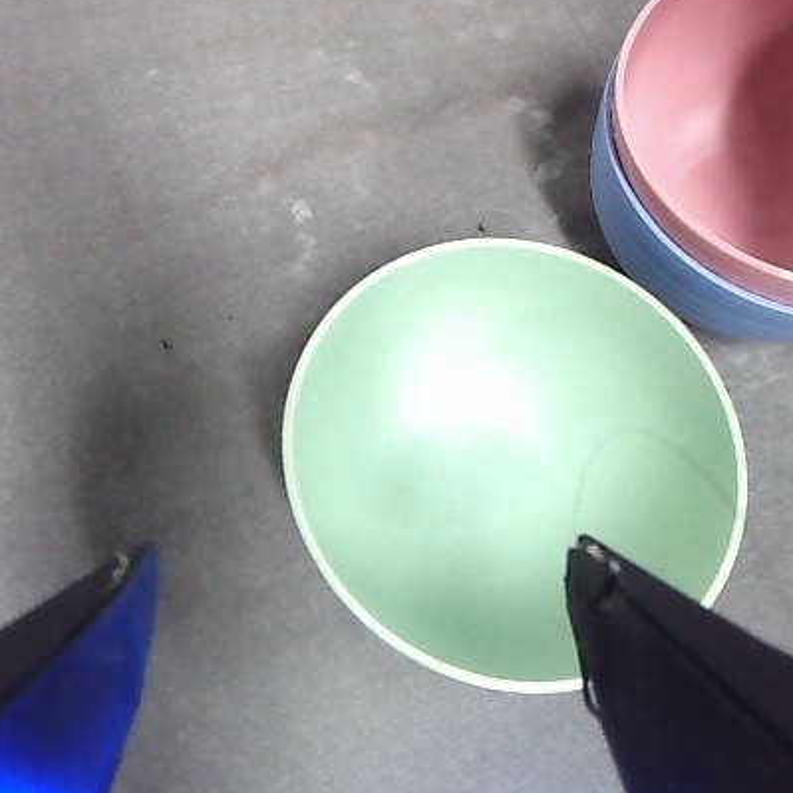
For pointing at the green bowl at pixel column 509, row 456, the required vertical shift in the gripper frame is down.
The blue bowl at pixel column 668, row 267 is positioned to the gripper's right.
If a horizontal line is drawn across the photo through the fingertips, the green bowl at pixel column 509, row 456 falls above it.
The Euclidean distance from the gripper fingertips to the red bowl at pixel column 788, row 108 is 35.4 cm.
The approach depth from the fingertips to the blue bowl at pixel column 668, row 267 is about 20.8 cm.
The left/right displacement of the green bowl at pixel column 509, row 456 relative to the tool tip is 5.8 cm right.
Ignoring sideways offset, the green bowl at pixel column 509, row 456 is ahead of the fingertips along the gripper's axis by 21.1 cm.
